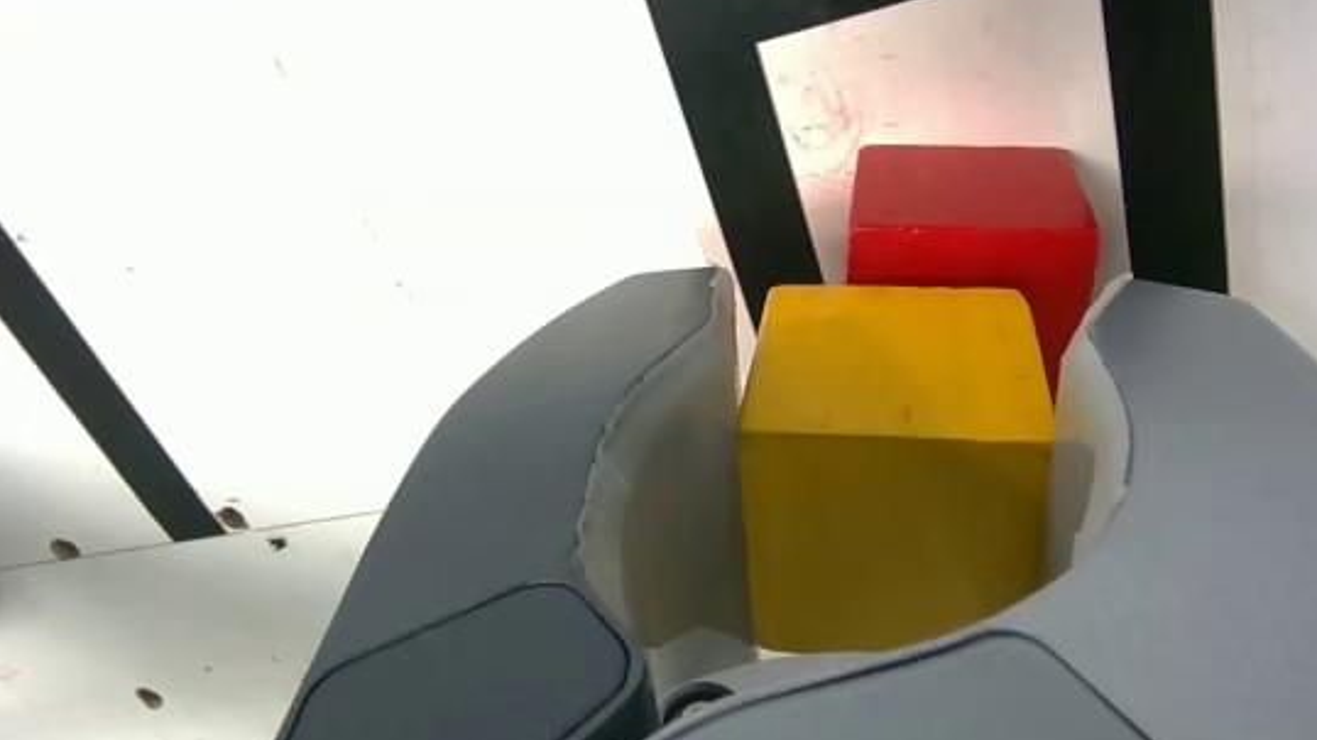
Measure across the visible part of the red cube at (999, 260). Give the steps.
Real size ≈ 3.9 cm
Edge pixels: (851, 242), (1096, 273)
Size in pixels = √((1096 - 851)² + (273 - 242)²) = 247 px
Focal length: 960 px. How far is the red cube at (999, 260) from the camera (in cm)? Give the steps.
Distance from the camera = focal length × real size / size in pixels = 960 × 3.9 / 247 = 15.2 cm
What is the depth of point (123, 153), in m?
0.213
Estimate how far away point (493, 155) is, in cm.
20.0
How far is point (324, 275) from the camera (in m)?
0.222
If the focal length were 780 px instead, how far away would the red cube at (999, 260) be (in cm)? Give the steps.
Distance from the camera = focal length × real size / size in pixels = 780 × 3.9 / 247 = 12.3 cm
